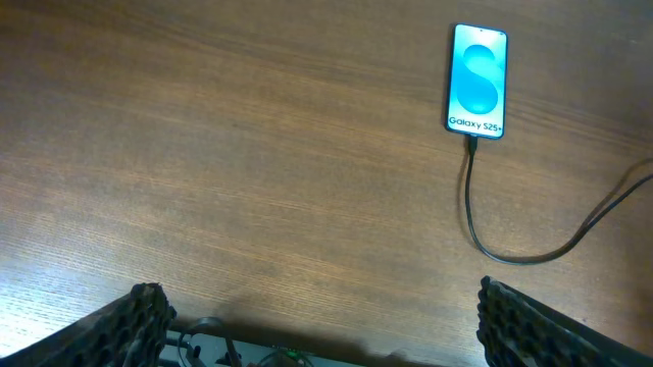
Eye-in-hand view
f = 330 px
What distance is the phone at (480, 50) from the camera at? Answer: Its depth is about 43.9 cm.
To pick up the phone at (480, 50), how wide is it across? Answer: roughly 7.4 cm
